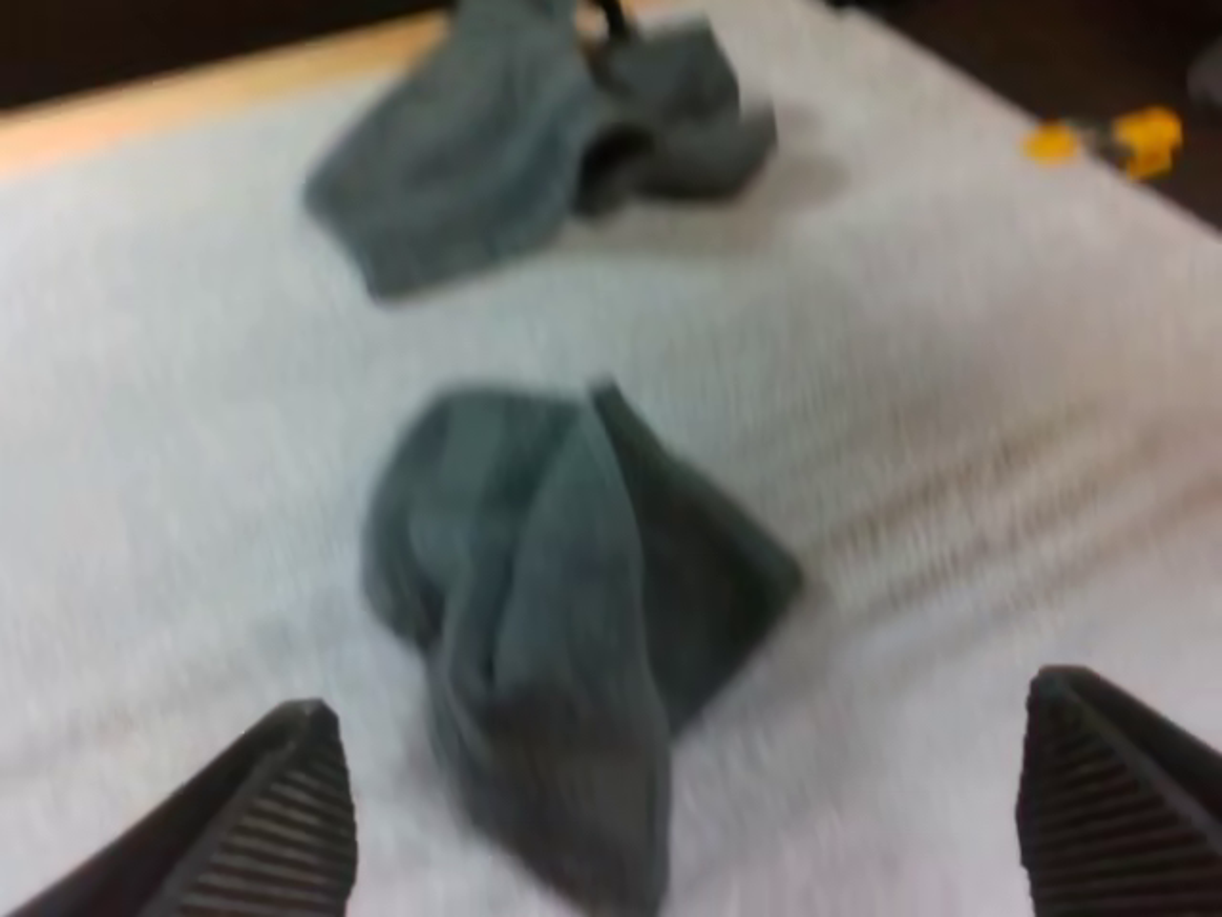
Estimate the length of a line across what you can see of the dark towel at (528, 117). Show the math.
Physical size: about 25.9 cm
Edges: (308, 184), (724, 58)
Size in pixels = sqrt((724 - 308)^2 + (184 - 58)^2) = 435 px
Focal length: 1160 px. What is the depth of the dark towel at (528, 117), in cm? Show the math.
Distance from the camera = focal length * physical size / size in pixels = 1160 * 25.9 / 435 = 69.1 cm
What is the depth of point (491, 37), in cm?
71.6
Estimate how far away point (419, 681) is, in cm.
45.1
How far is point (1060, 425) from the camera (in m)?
0.58
